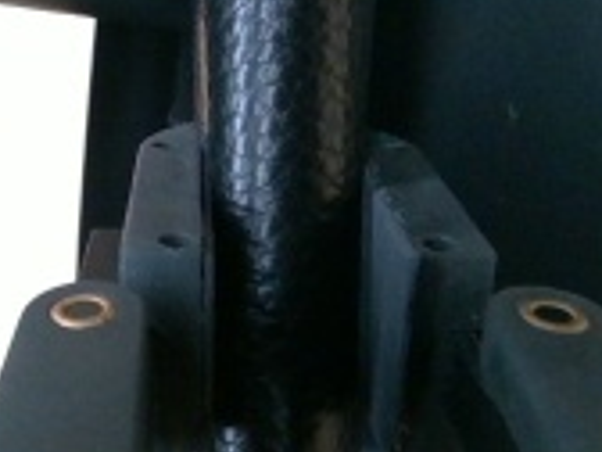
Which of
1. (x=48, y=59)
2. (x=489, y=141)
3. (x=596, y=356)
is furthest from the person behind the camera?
(x=48, y=59)

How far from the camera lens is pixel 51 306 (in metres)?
0.072

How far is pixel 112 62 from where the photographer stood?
0.606 ft

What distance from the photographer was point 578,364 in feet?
0.227

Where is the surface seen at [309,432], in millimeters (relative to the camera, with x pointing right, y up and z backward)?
(1, -23, -93)

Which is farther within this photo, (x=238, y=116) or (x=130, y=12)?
(x=130, y=12)

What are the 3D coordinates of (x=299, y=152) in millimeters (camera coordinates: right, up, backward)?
(0, 8, -89)

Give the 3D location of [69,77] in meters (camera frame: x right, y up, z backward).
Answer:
(-0.076, 0.048, -0.243)

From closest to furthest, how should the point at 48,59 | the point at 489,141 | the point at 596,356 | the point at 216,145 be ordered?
the point at 596,356 < the point at 216,145 < the point at 489,141 < the point at 48,59

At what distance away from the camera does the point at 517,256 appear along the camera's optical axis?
162 mm

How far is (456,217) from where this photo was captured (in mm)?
85

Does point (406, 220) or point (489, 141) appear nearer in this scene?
point (406, 220)

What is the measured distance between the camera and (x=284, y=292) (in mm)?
90

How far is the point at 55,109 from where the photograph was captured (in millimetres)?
249

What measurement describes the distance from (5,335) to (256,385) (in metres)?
0.216

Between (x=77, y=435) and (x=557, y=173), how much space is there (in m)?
0.121

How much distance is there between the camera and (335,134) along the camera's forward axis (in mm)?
90

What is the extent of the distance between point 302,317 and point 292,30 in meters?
0.033

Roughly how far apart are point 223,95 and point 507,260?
9.2 centimetres

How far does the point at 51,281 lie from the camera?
259 millimetres

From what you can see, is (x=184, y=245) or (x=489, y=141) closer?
(x=184, y=245)

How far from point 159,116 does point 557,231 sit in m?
0.101

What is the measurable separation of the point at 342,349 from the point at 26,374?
0.041 metres
